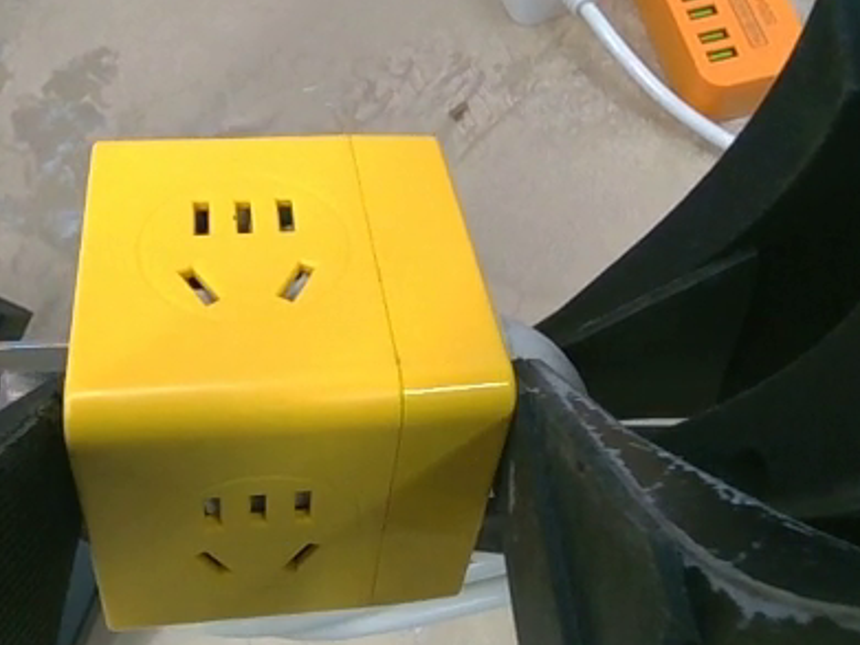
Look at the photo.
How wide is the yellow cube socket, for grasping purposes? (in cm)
~5.7 cm

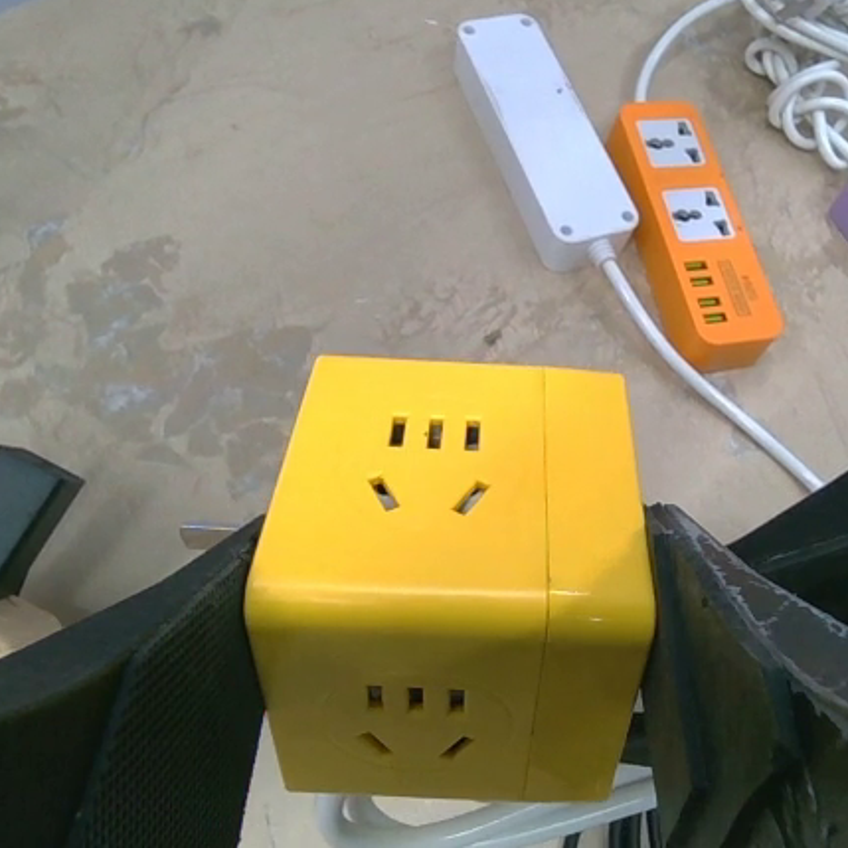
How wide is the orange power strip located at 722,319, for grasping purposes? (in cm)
~5.8 cm

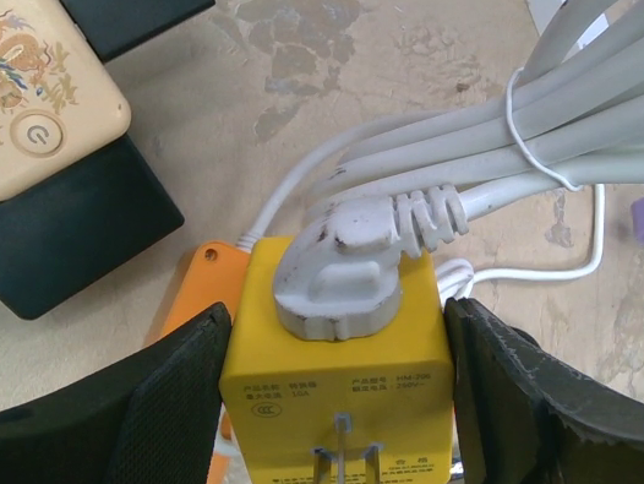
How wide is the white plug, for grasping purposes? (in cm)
~2.4 cm

